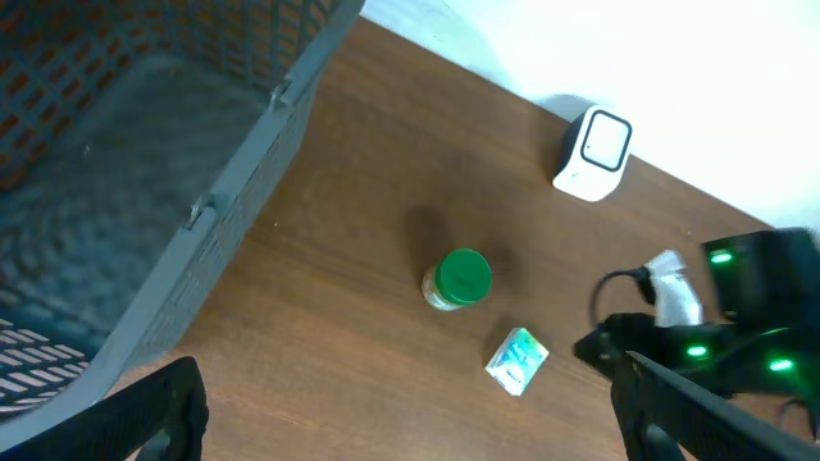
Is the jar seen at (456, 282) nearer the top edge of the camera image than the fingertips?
yes
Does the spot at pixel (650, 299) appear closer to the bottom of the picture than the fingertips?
no
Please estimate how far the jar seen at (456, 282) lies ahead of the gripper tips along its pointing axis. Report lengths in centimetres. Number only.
35.1
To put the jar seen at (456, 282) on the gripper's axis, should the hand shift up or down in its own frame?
down
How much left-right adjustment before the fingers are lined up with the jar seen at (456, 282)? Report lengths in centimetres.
5.3 right
